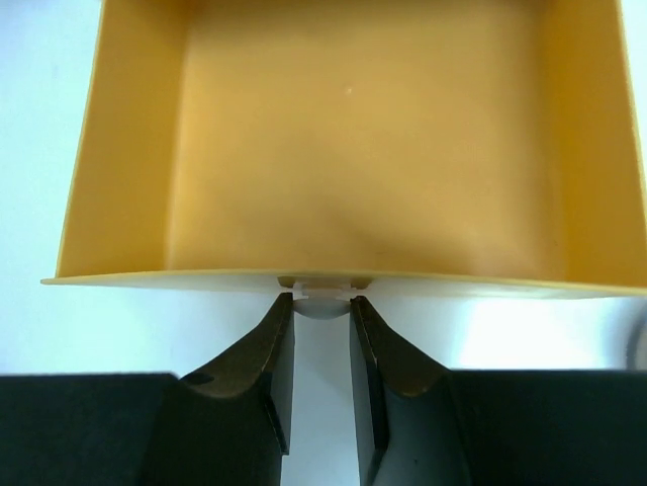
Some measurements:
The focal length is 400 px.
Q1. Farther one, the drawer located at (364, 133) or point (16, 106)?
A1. Point (16, 106)

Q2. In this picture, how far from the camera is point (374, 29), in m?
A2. 0.187 m

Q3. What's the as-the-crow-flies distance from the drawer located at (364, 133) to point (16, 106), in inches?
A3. 8.6 in

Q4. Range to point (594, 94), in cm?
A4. 13.8 cm

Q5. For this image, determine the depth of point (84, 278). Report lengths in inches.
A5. 5.0 in

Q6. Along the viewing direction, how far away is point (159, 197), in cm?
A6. 18.3 cm

